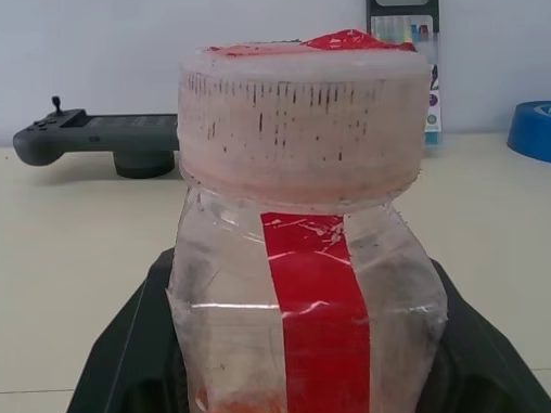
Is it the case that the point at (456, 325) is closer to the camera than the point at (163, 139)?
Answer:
Yes
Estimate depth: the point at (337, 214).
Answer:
6.4 cm
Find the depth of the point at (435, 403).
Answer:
6.4 cm
